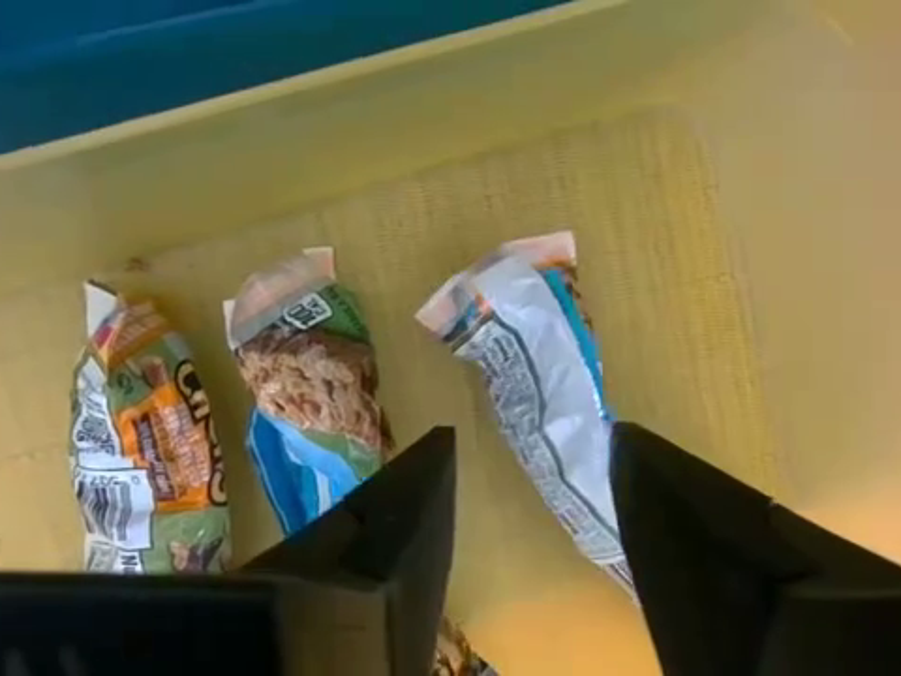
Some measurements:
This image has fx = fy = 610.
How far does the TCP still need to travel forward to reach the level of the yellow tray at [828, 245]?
~9.5 centimetres
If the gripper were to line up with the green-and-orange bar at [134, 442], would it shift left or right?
left
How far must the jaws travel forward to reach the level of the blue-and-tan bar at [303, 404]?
~3.2 centimetres
